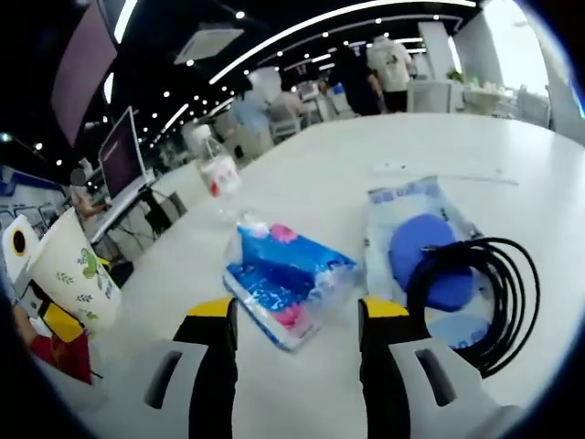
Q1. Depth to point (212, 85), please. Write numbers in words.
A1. three hundred seventy-nine centimetres

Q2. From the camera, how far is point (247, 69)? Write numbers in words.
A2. three hundred seventy-seven centimetres

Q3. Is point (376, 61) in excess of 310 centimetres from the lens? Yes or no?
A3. no

